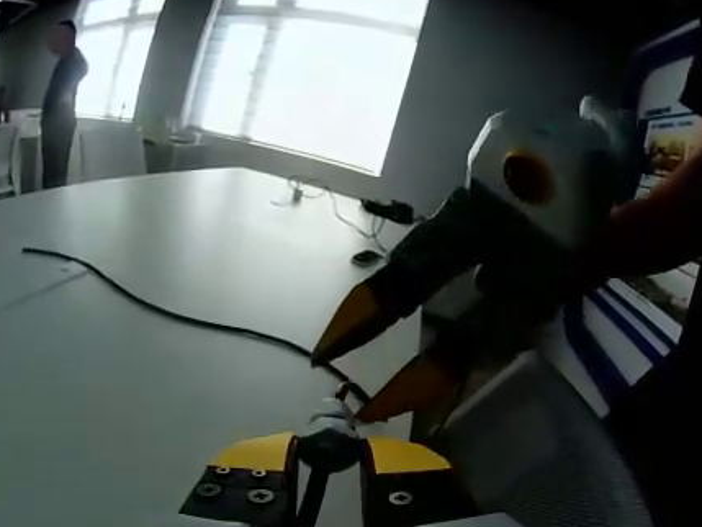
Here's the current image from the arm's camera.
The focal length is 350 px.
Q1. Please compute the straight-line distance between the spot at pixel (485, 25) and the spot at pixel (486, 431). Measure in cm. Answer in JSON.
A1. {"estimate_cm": 245.2}

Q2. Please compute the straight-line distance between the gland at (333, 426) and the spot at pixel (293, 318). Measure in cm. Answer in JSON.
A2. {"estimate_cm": 46.2}

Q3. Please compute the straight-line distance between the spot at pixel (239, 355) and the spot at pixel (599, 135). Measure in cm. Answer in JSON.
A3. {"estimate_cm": 44.3}

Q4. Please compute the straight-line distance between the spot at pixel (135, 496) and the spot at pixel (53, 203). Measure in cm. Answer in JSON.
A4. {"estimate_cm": 92.0}

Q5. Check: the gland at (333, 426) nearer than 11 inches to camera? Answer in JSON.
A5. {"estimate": true}

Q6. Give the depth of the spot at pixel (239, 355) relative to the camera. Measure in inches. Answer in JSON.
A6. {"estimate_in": 16.9}

